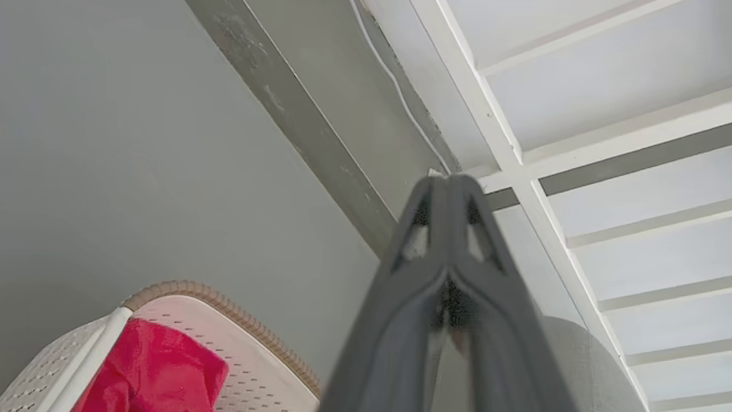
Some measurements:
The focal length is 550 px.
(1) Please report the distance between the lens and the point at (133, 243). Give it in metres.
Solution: Around 0.576 metres.
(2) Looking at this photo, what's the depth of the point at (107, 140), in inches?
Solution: I'd estimate 22.8 inches.
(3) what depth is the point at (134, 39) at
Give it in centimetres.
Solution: It's roughly 63.5 centimetres from the lens.
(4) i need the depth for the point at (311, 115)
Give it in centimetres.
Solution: About 77.7 centimetres.
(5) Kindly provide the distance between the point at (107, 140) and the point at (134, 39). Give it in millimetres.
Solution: Just about 136 millimetres.
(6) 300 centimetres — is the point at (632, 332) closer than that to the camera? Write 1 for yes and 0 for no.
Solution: 1
